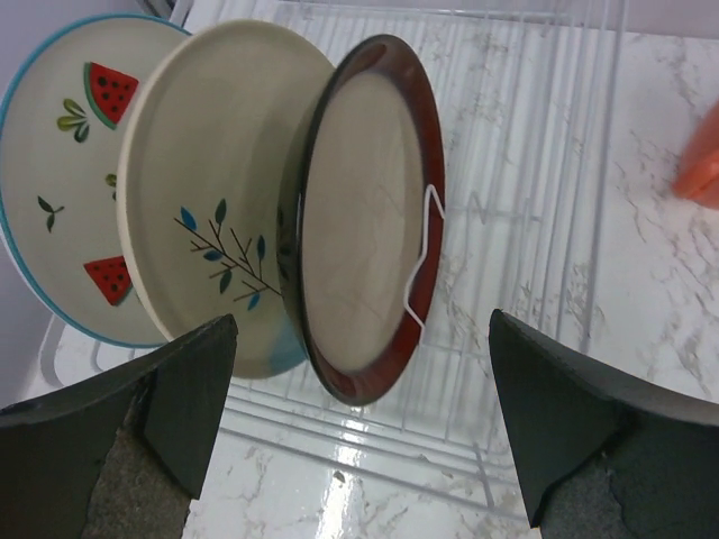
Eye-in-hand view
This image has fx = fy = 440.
In this image, is the cream plate seen at x=69, y=101 less than 400 mm from the tips of the fingers?
A. Yes B. No
A
Would you need to slide right to line up with the rack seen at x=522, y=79?
A. No B. Yes
B
how far till the fingertips are even with the rack
A. 586 mm B. 298 mm C. 77 mm D. 151 mm
B
